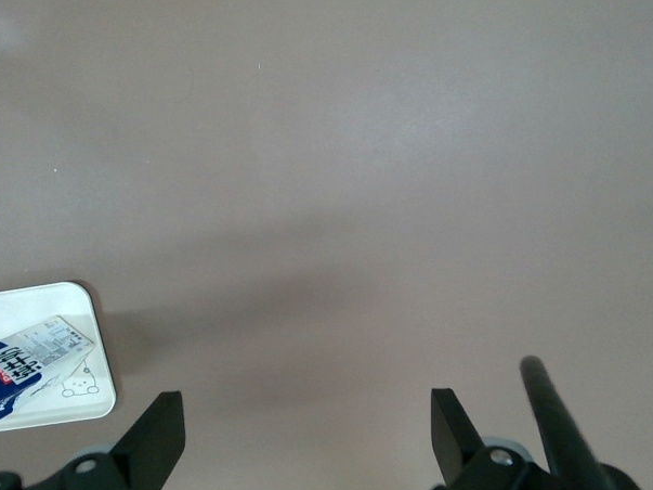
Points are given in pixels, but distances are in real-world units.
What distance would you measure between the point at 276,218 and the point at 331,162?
111mm

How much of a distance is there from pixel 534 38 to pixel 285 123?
34.4 cm

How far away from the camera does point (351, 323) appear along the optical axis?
24.36 inches

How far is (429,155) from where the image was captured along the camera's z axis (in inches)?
22.40

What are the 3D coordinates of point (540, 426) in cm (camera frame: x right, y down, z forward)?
(5.9, 5.0, 11.2)

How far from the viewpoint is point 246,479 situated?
0.677 meters

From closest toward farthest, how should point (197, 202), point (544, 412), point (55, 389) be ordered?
1. point (544, 412)
2. point (197, 202)
3. point (55, 389)

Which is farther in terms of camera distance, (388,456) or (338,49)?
(388,456)

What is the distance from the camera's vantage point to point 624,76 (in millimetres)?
537

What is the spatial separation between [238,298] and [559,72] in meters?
0.538

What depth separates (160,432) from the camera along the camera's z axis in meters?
0.130

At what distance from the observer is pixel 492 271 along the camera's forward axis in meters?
0.594

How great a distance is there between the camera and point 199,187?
59.2 cm

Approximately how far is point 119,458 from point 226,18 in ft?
1.860

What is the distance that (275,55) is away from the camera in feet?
1.821

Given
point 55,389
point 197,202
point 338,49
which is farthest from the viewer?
point 55,389

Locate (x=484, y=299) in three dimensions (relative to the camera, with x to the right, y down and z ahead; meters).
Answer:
(0.229, 0.079, 0.602)

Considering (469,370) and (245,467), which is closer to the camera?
(469,370)

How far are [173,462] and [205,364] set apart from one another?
1.744ft

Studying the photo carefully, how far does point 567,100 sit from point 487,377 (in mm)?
408

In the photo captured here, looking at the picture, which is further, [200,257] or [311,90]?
[200,257]

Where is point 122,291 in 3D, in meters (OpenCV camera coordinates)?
(-0.302, 0.068, 0.625)

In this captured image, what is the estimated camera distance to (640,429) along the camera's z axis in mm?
628
